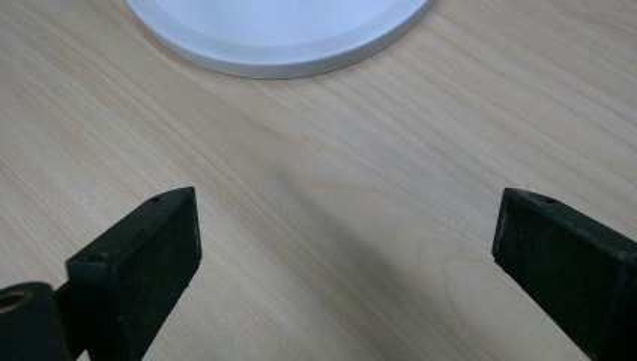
I'd like to know which is nearer the camera: point (x=358, y=342) or point (x=259, y=60). Tell me briefly.
Point (x=358, y=342) is closer.

Give the depth of point (x=525, y=27) relative to the camera. Tell me briefly.
17.6 cm, roughly.

Tell me the distance between point (x=525, y=27) and point (x=230, y=94). Tell me briefly.
~16.3 cm

I want to know how far point (x=197, y=157) is from the camera. Tell me briefly.
About 16.7 cm.

